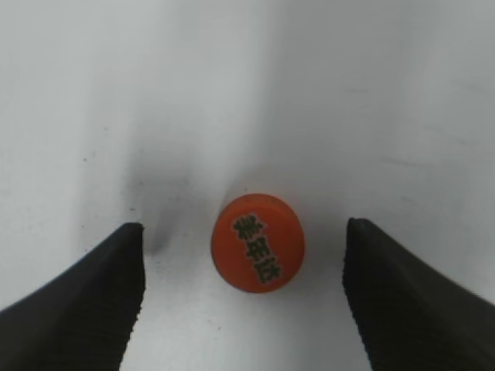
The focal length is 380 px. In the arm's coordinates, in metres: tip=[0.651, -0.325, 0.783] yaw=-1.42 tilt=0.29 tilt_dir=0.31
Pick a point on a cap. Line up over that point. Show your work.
Cap: pixel (259, 242)
Where the gripper would land: (245, 251)
Offset right in the image: about 0.005 m
Offset up in the image: about 0.006 m
Image right, in the arm's axes = (cos(yaw), sin(yaw)) = (cos(-1.42), sin(-1.42)) = (0.150, -0.989)
Image up, in the arm's axes = (-sin(yaw), cos(yaw)) = (0.989, 0.150)
Move = offset right * image right + offset up * image up = 0.005 * (0.150, -0.989) + 0.006 * (0.989, 0.150) = (0.007, -0.004) m
Goal = tip + move = (0.651, -0.325) + (0.007, -0.004) = (0.658, -0.329) m
Distance to move = sqrt(0.007^2 + (-0.004)^2) = 0.008 m
Already lined up (within 0.02 m)? 0.008 < 0.02, so yes
